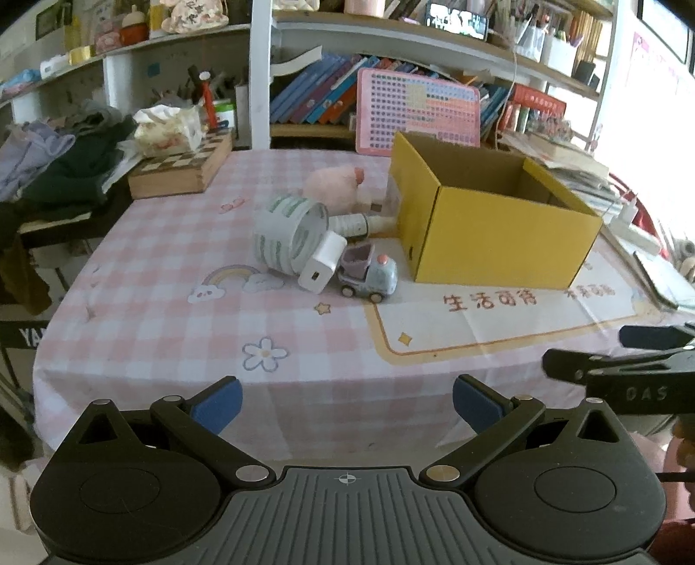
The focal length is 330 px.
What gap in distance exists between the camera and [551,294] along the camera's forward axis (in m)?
0.376

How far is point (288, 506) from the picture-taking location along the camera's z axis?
48 millimetres

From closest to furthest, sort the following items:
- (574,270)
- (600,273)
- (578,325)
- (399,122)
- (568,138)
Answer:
(578,325), (574,270), (600,273), (399,122), (568,138)

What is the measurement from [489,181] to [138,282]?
542mm

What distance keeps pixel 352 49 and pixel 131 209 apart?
2.384 feet

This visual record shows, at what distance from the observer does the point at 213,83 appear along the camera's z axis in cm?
66.2

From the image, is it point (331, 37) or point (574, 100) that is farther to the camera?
point (574, 100)

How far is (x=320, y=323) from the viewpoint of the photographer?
1.000 feet

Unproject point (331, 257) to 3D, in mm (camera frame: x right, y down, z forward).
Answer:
(-15, -25, 317)

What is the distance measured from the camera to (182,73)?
75.0cm

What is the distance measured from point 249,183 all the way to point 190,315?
319mm

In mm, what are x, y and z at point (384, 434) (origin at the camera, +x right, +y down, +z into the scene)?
(38, 155, 304)

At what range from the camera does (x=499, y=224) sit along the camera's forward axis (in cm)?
30.9

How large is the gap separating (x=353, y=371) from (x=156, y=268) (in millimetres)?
266

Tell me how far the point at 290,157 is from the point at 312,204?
1.303 ft

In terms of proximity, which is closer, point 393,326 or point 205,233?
point 393,326

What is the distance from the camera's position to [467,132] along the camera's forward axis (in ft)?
2.362

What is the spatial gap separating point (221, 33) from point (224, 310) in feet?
2.943

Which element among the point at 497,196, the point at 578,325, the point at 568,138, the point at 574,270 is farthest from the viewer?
the point at 568,138

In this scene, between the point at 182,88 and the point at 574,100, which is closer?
the point at 182,88

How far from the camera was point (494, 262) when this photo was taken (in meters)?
0.344

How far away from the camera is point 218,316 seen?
0.299 metres

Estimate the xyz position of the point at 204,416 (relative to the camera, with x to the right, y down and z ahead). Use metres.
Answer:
(-0.049, 0.045, 0.097)
